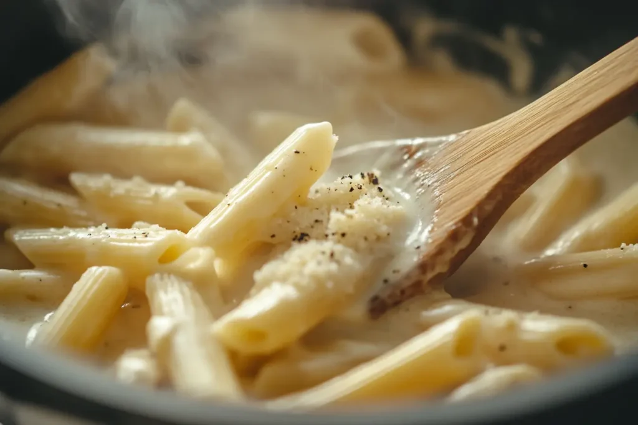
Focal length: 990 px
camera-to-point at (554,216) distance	261 mm
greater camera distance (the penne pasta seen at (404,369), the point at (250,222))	the point at (250,222)
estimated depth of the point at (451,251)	220 mm
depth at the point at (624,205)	247 mm
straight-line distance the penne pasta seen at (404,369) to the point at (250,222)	52 mm
